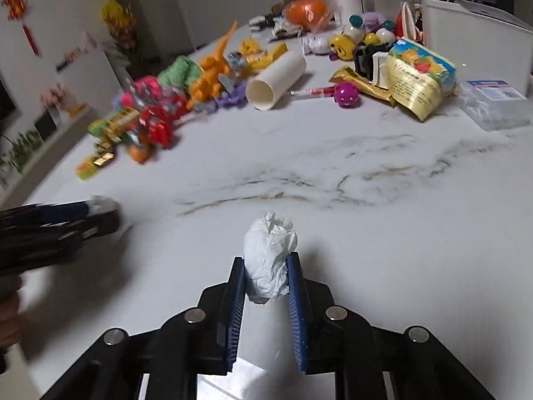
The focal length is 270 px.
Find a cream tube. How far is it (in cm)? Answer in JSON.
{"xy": [275, 82], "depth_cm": 27.6}
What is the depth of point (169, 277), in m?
0.172
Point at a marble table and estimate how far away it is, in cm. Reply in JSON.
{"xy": [395, 202], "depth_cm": 17.2}
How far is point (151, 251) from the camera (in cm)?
19.1
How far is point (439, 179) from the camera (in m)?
0.175
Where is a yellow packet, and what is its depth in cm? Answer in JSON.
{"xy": [416, 79], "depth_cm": 21.3}
